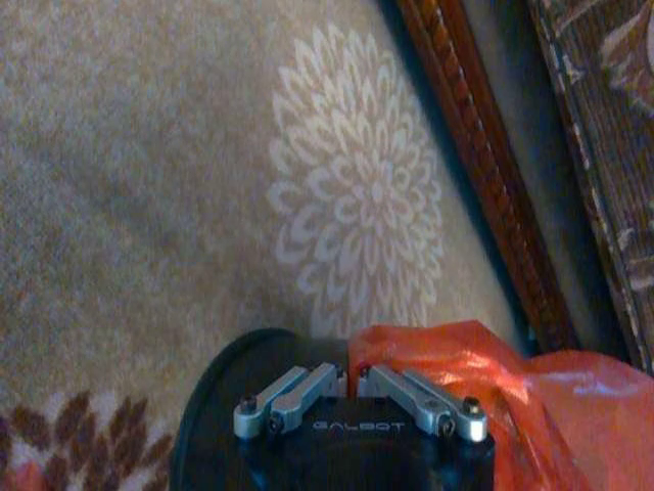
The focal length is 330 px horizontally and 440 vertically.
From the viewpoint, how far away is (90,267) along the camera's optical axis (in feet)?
0.961

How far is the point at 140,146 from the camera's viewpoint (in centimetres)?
32.9

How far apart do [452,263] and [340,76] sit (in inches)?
15.66

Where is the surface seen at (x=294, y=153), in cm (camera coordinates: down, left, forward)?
(-10.0, 5.1, 45.6)

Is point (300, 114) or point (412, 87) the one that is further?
point (412, 87)

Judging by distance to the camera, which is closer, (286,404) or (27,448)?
(286,404)

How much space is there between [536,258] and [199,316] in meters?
0.671

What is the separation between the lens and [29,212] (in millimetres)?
268

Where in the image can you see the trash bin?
[220,383]

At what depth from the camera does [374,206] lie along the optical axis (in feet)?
1.852

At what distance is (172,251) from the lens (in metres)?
0.342

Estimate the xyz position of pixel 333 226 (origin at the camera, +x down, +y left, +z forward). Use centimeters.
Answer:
(-2.6, -0.3, 49.7)

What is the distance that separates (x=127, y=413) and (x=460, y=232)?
0.690 meters

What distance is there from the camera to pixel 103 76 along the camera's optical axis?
312mm

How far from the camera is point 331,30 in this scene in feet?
1.697

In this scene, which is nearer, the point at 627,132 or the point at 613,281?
the point at 627,132

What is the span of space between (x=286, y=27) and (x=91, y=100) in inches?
10.26

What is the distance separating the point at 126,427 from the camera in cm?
30.2
